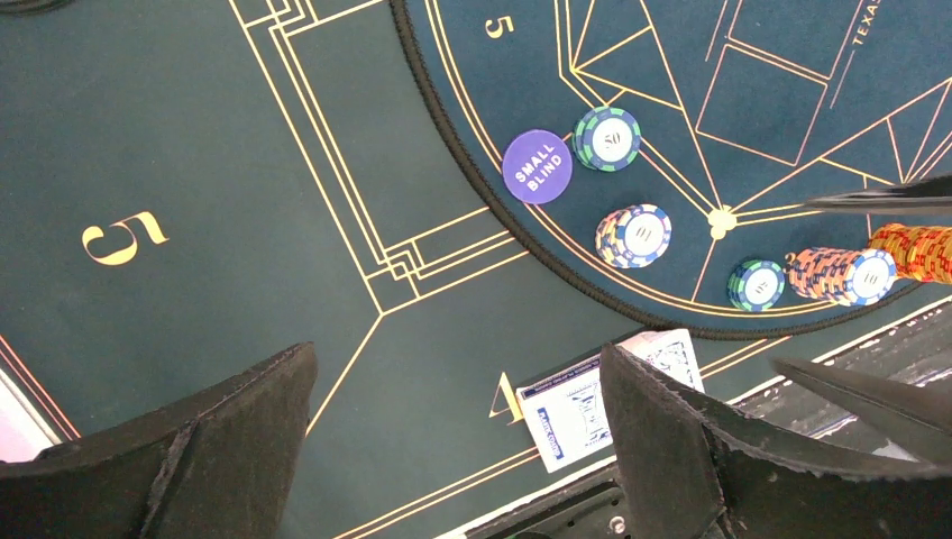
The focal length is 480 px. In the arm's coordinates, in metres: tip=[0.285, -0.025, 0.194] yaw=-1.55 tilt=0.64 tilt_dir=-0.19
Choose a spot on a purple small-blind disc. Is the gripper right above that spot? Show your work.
Purple small-blind disc: pixel (537, 160)
Going straight down, the gripper lands at: (425, 251)
Error right in the picture: about 0.072 m
Error up in the picture: about 0.061 m
Picture right, in the arm's axes = (cos(yaw), sin(yaw)) = (cos(-1.55), sin(-1.55)) = (0.021, -1.000)
Picture up, in the arm's axes = (-sin(yaw), cos(yaw)) = (1.000, 0.021)
Move = error right * picture right + error up * picture up = 0.072 * (0.021, -1.000) + 0.061 * (1.000, 0.021) = (0.063, -0.071) m
Goal = tip + move = (0.285, -0.025) + (0.063, -0.071) = (0.348, -0.096) m
Length of the move = sqrt(0.063^2 + (-0.071)^2) = 0.095 m
Lined up (within 0.02 m)? 0.095 >= 0.02, so no
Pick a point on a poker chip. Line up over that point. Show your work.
Poker chip: pixel (606, 135)
Going straight down, the gripper lands at: (425, 251)
Error right in the picture: about 0.117 m
Error up in the picture: about 0.077 m
Picture right, in the arm's axes = (cos(yaw), sin(yaw)) = (cos(-1.55), sin(-1.55)) = (0.021, -1.000)
Picture up, in the arm's axes = (-sin(yaw), cos(yaw)) = (1.000, 0.021)
Move = error right * picture right + error up * picture up = 0.117 * (0.021, -1.000) + 0.077 * (1.000, 0.021) = (0.079, -0.115) m
Goal = tip + move = (0.285, -0.025) + (0.079, -0.115) = (0.364, -0.140) m
Length of the move = sqrt(0.079^2 + (-0.115)^2) = 0.140 m
Lined up before moving (within 0.02 m)? 0.140 >= 0.02, so no
